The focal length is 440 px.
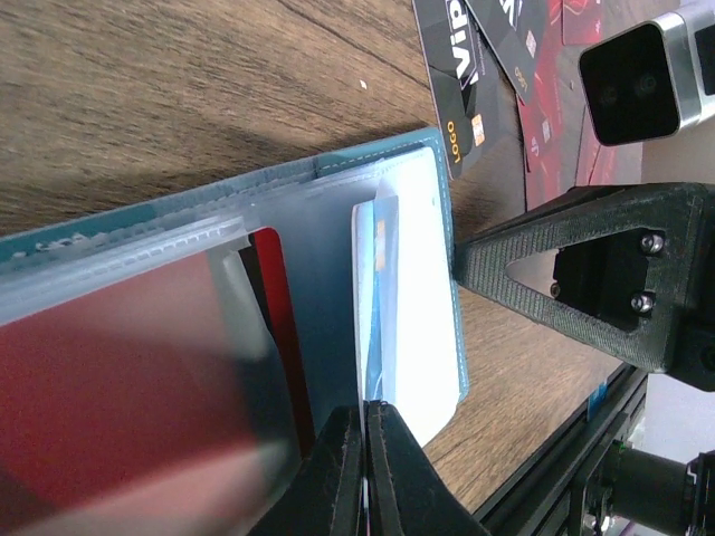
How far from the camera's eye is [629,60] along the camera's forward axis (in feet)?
0.54

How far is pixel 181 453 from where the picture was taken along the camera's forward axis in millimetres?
85

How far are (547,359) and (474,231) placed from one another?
13.6 cm

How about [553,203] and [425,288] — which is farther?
[553,203]

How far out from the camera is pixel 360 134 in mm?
121

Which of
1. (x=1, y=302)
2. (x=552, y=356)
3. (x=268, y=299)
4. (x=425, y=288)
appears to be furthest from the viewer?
(x=552, y=356)

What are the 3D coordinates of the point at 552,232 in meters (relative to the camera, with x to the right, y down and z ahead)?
(0.065, -0.013, 0.149)

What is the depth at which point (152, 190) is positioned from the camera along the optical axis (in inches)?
3.12

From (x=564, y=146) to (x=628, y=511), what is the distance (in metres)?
0.33

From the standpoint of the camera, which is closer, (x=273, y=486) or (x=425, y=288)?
(x=273, y=486)

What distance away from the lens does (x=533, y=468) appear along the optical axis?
0.30 m

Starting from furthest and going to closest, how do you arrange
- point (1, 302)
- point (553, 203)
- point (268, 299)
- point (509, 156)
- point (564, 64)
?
point (564, 64)
point (509, 156)
point (553, 203)
point (268, 299)
point (1, 302)

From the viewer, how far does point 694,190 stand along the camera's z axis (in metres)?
0.14

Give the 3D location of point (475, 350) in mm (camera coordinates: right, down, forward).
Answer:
(49, 34, 190)

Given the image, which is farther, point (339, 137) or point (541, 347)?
point (541, 347)

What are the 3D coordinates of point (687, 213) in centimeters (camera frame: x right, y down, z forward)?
(10.5, -1.9, 14.0)

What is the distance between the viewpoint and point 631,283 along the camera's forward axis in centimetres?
15.4

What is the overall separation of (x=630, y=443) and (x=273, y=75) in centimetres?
53.6

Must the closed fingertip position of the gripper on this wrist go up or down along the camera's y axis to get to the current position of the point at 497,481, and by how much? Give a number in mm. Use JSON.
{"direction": "down", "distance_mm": 75}

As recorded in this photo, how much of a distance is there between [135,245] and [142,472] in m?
0.04

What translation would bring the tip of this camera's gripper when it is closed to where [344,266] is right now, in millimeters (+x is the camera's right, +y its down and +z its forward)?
(-5, -36, 19)

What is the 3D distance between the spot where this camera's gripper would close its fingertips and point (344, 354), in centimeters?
2.6

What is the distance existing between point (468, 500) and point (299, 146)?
0.18 metres

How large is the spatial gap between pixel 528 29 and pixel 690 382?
16.2 cm

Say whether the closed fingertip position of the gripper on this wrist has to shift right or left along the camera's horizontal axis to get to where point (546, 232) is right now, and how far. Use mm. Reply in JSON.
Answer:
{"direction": "right", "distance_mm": 62}

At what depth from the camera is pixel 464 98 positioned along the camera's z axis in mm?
162

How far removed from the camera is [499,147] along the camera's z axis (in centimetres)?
19.0
